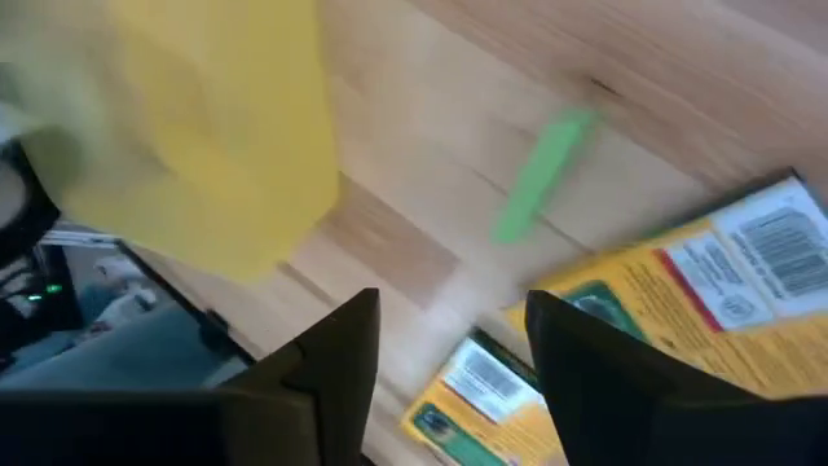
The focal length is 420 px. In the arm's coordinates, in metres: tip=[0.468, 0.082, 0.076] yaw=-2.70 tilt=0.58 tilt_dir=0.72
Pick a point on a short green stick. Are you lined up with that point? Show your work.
Short green stick: pixel (544, 175)
Spot straight below the gripper: (548, 195)
Gap right in the image ≈ -0.003 m
Gap up in the image ≈ 0.008 m
Image right, in the arm's axes = (cos(yaw), sin(yaw)) = (cos(-2.70), sin(-2.70)) = (-0.904, -0.427)
Image up, in the arm's axes = (-sin(yaw), cos(yaw)) = (0.427, -0.904)
Move = gap right × image right + gap up × image up = -0.003 × (-0.904, -0.427) + 0.008 × (0.427, -0.904) = (0.006, -0.006) m
New position = tip + move = (0.468, 0.082) + (0.006, -0.006) = (0.474, 0.076) m
Length of the move = √(0.006² + (-0.006)²) = 0.008 m
Lined up (within 0.02 m)? 0.008 < 0.02, so yes
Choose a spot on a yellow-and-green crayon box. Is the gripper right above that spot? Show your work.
Yellow-and-green crayon box: pixel (699, 298)
Spot straight below the gripper: (548, 195)
Gap right in the image ≈ 0.060 m
Gap up in the image ≈ -0.023 m
Image right, in the arm's axes = (cos(yaw), sin(yaw)) = (cos(-2.70), sin(-2.70)) = (-0.904, -0.427)
Image up, in the arm's axes = (-sin(yaw), cos(yaw)) = (0.427, -0.904)
Move = gap right × image right + gap up × image up = 0.060 × (-0.904, -0.427) + (-0.023) × (0.427, -0.904) = (-0.064, -0.005) m
New position = tip + move = (0.468, 0.082) + (-0.064, -0.005) = (0.404, 0.077) m
Length of the move = √((-0.064)² + (-0.005)²) = 0.064 m
Lined up (within 0.02 m)? 0.064 ≥ 0.02, so no
